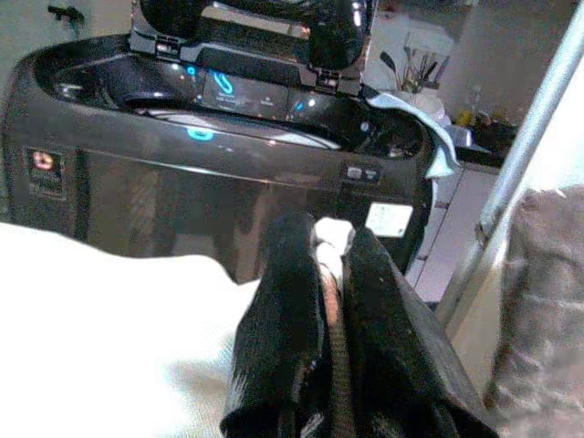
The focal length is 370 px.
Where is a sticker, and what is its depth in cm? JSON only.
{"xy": [388, 219], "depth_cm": 48.1}
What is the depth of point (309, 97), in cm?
74.7
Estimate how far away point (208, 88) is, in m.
0.730
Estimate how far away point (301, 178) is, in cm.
43.7
